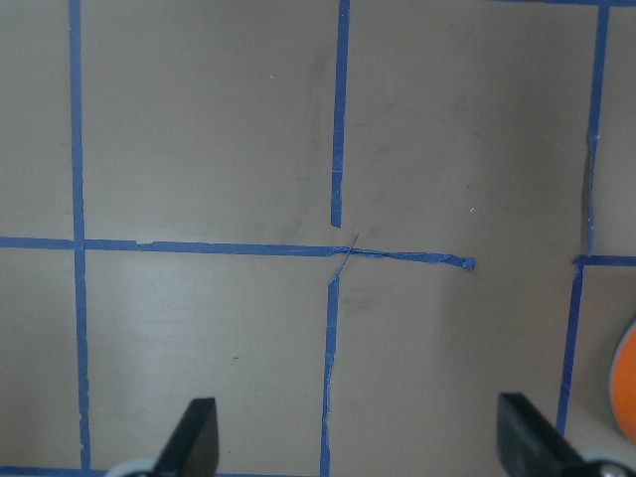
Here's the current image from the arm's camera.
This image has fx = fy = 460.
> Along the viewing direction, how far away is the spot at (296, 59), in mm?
417mm.
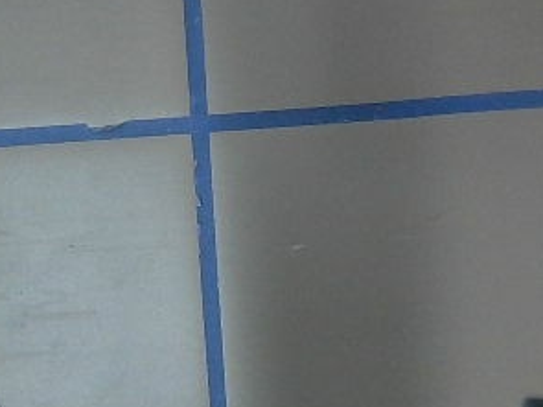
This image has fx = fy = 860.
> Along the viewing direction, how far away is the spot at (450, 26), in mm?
477mm.
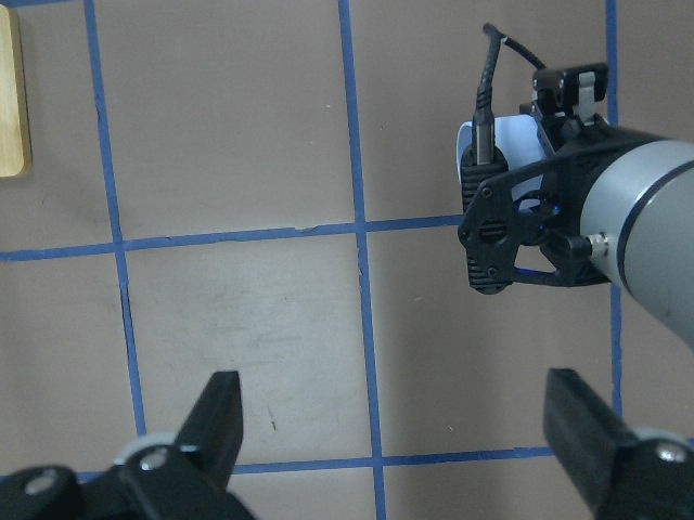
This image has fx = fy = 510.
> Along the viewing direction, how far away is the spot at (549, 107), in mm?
323mm.
